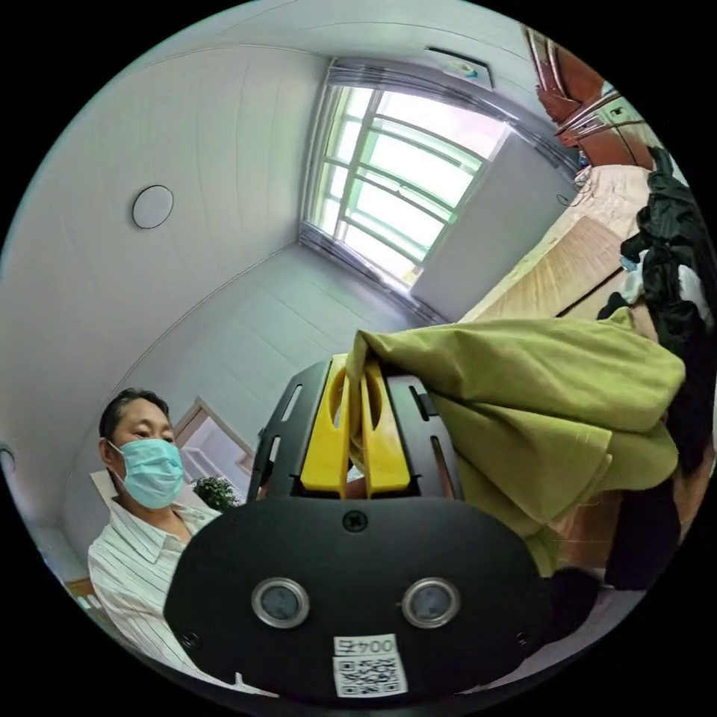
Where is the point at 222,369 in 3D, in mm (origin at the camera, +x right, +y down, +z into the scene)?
(-2017, 69, 2698)

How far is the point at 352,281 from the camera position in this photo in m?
3.58

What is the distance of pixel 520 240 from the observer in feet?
4.81

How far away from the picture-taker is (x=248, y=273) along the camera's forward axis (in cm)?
324.6

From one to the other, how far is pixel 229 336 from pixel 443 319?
10.624 ft

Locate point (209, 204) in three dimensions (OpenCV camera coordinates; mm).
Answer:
(-1848, -1970, 1700)

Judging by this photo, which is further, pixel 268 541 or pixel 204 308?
pixel 204 308

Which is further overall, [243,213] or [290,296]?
[290,296]

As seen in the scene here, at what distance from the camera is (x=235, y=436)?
8.212ft

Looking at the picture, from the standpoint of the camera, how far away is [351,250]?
10.469 ft

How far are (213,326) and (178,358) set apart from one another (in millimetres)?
766

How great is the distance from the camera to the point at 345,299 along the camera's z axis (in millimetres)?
3456

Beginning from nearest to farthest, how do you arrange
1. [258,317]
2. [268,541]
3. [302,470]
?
1. [268,541]
2. [302,470]
3. [258,317]

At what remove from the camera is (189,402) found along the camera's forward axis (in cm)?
239.7

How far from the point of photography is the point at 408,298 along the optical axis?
117.12 inches

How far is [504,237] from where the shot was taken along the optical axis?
1.57 m

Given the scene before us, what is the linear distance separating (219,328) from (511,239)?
403.8 centimetres

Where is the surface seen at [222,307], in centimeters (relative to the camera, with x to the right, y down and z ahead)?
(-226.7, -94.8, 295.7)

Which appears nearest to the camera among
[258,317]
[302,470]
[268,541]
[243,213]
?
[268,541]

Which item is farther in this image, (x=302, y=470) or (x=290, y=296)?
(x=290, y=296)

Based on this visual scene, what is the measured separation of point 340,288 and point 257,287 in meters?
1.48

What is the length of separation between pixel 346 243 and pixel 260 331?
2.07 m

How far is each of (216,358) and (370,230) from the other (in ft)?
9.89
